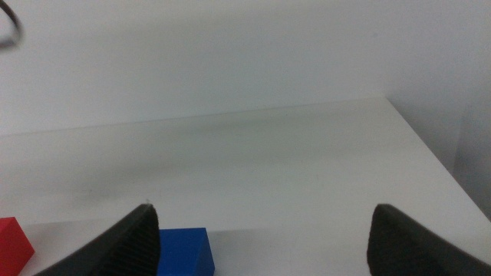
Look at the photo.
### How much approach distance remains between the fingertips and the blue cube at (186, 259)?
[1] 9.3 inches
[2] 4.9 inches
2

### How much approach distance remains between the fingertips and the red cube at (16, 248)?
[1] 3.7 inches
[2] 7.5 inches
2

### The blue cube at (186, 259) sits on which side of the fingers, left or right?
[1] left
[2] right
1

### sideways move needed to align with the red cube at (16, 248)?
[1] right 9.5 inches
[2] left 9.5 inches
2

### Self-check: in my camera frame, up or down to aim at the blue cube at (186, 259)?
[1] up
[2] down
2

